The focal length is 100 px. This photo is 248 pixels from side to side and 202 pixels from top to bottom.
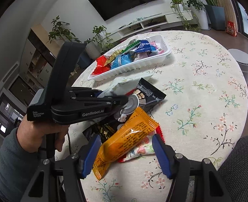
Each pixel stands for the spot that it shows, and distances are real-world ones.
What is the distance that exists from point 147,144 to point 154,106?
0.240 feet

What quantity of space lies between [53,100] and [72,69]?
4.5 centimetres

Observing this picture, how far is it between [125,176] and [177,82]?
0.183 metres

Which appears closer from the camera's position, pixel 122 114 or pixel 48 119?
pixel 48 119

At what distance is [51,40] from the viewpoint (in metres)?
1.735

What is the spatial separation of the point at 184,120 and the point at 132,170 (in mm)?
101

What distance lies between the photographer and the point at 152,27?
5.110 feet

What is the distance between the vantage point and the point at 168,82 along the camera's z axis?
7.51 inches

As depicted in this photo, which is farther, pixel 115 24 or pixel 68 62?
pixel 115 24

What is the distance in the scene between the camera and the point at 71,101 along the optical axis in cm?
12.8

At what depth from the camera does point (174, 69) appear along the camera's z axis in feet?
0.676

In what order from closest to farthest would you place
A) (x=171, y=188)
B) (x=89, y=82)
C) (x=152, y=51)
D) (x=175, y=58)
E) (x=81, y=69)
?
(x=171, y=188) < (x=175, y=58) < (x=152, y=51) < (x=89, y=82) < (x=81, y=69)

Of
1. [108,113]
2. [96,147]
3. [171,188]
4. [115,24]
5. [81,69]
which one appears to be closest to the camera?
[171,188]

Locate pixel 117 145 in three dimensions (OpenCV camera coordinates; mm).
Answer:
(-8, 56, 122)

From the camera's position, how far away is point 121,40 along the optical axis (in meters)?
1.969

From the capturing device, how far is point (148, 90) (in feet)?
0.538

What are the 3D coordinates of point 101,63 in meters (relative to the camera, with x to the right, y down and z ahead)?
(-0.077, -0.130, 0.338)

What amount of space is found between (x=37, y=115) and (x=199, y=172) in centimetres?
17.8

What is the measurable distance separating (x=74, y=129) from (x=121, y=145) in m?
0.186

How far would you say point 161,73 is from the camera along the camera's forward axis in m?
0.219

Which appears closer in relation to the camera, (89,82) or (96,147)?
(96,147)

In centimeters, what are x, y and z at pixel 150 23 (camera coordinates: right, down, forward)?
(51.3, -158.3, 160.4)

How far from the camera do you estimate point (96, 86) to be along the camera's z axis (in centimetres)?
34.2
